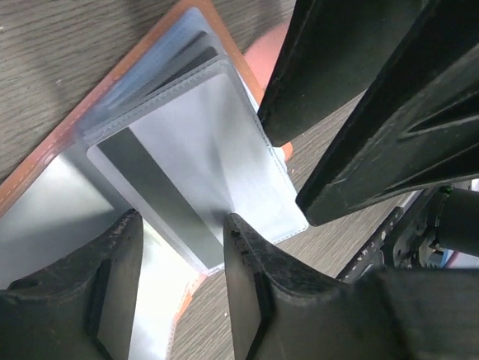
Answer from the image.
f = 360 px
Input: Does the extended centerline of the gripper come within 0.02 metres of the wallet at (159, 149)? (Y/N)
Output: N.
